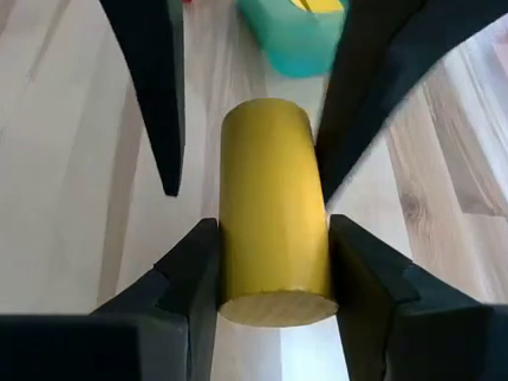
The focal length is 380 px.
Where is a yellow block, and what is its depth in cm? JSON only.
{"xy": [273, 217], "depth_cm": 9.3}
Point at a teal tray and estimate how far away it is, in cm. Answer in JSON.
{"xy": [297, 33], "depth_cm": 28.6}
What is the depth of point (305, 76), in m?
0.308
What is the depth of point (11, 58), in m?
0.282
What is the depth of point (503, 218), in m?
0.261
